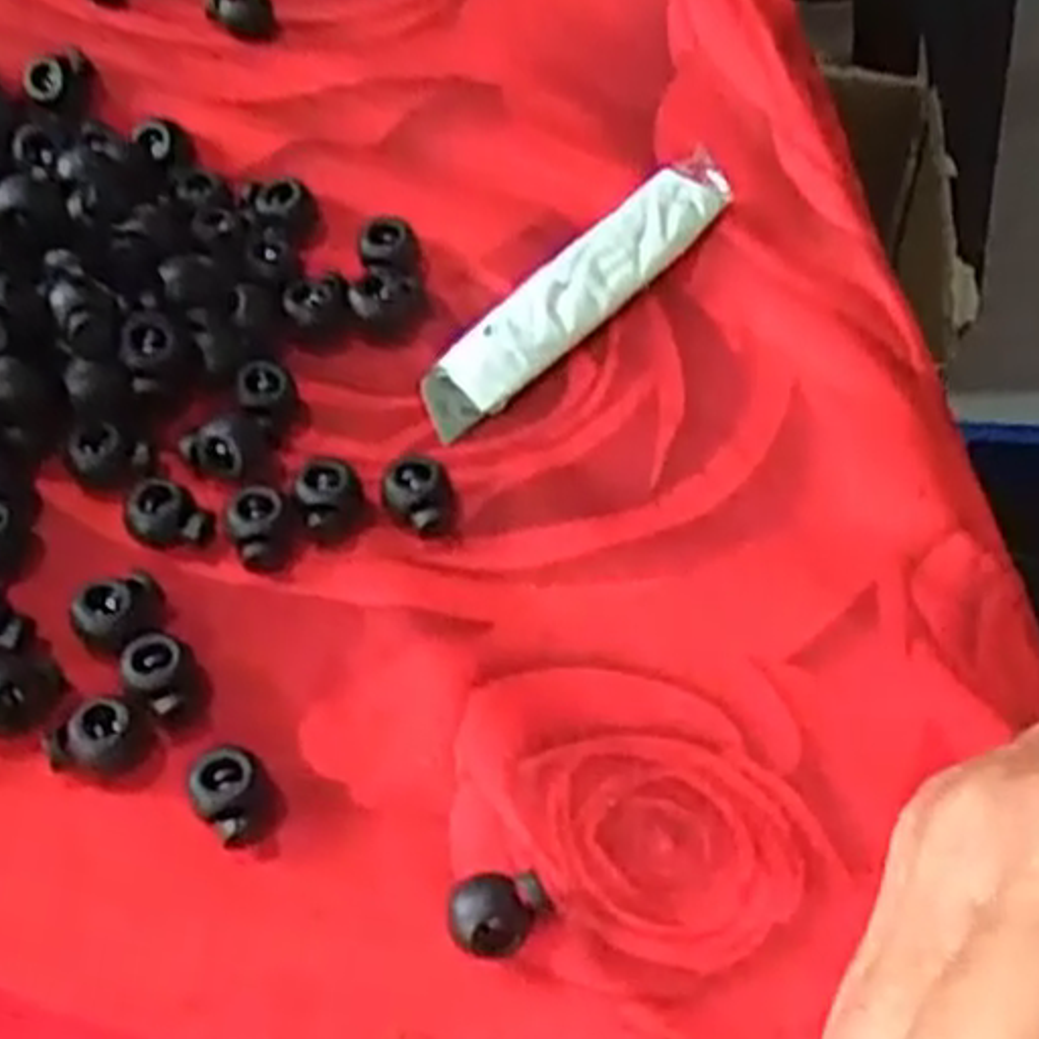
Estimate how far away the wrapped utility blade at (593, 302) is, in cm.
35.7
